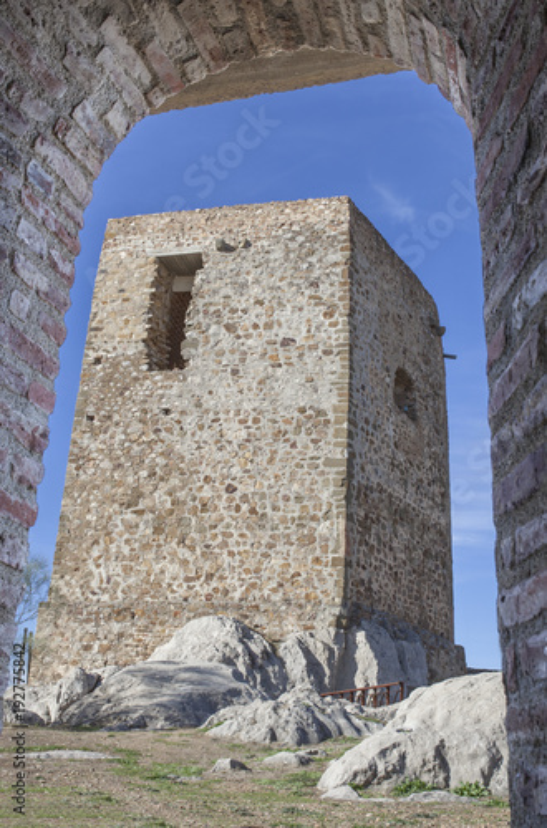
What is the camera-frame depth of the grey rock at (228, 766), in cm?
548.0
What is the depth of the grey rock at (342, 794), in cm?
455.5
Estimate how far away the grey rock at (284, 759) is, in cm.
574.6
